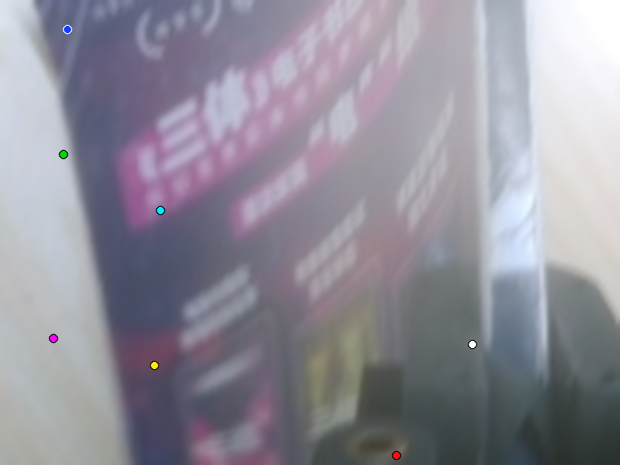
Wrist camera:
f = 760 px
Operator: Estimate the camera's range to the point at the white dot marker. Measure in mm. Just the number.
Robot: 84
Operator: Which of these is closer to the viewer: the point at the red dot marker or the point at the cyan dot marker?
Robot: point at the red dot marker
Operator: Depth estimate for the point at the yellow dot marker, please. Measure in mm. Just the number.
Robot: 226
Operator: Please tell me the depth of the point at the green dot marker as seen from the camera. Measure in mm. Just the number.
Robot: 237
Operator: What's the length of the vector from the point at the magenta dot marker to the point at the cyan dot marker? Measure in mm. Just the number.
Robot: 47
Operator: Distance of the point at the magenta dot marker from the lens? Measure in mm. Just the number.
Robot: 223
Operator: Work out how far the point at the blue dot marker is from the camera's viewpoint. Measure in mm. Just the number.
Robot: 246
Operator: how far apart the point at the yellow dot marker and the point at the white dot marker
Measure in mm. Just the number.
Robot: 158
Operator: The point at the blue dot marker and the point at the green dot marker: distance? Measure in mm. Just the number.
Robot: 40
